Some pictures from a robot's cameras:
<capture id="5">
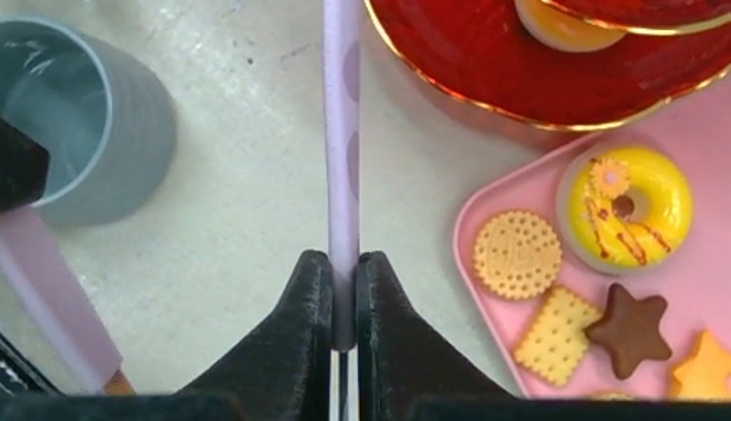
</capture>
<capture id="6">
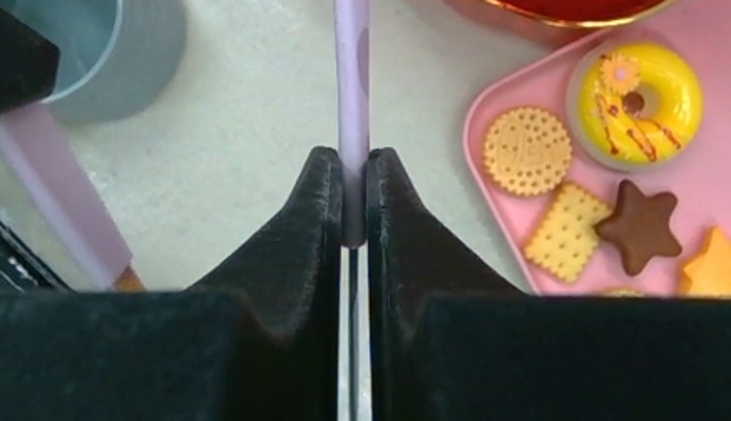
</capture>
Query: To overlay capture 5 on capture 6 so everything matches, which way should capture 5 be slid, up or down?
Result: up
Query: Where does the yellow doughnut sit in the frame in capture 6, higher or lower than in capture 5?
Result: higher
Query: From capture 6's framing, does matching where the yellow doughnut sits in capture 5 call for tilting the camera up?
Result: yes
